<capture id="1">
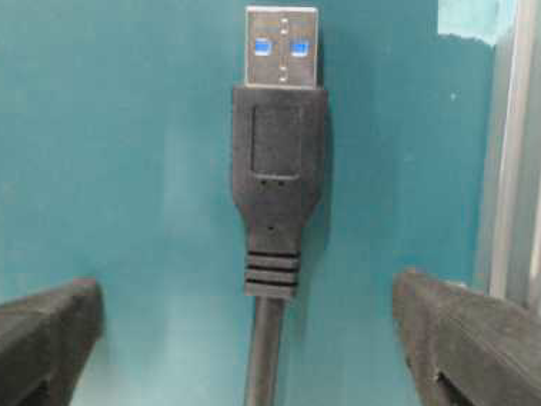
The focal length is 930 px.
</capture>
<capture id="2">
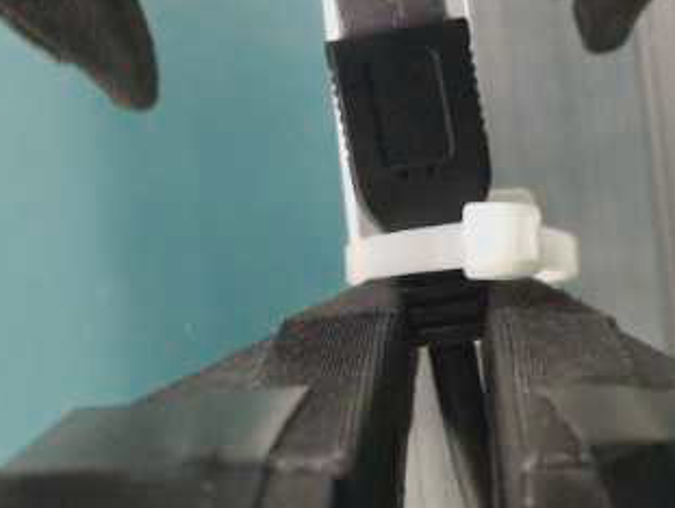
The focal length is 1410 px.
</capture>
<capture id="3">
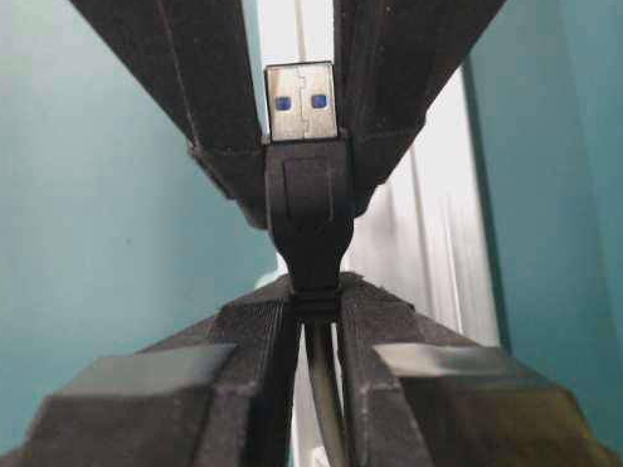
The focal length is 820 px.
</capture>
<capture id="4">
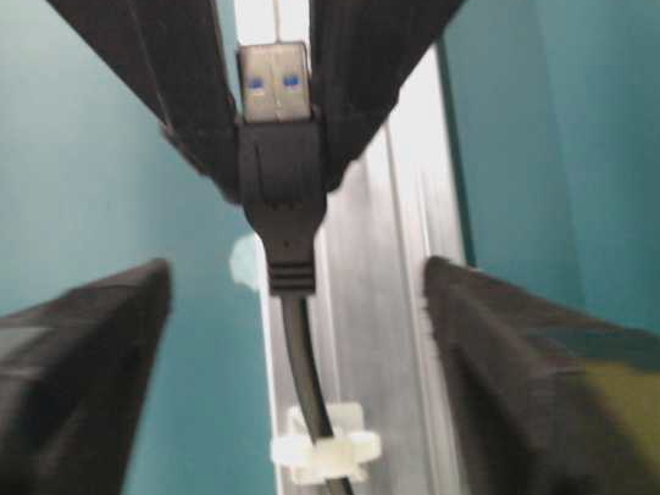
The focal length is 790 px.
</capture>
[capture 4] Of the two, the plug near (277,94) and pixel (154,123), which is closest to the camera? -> The plug near (277,94)
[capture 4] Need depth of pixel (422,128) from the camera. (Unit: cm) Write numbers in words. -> Twenty-five centimetres
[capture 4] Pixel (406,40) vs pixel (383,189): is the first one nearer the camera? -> Yep
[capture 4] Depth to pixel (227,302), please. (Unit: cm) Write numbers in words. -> Twenty-five centimetres
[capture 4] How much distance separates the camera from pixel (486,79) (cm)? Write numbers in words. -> Twenty-seven centimetres
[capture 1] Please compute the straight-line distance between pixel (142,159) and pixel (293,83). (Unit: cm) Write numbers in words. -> Three centimetres
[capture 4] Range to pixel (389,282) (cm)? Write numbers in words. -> Twenty-three centimetres
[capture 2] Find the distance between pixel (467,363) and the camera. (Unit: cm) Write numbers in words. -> Sixteen centimetres
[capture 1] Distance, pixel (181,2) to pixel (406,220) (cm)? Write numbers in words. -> Five centimetres
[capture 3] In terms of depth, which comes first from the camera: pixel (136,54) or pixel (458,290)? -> Pixel (136,54)
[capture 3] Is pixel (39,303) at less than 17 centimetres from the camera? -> Nope
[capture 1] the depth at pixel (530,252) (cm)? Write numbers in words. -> Fourteen centimetres
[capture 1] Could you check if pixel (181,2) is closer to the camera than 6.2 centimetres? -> Nope
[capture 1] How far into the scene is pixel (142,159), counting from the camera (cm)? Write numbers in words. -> Sixteen centimetres
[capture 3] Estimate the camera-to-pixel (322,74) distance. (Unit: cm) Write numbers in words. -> Fifteen centimetres
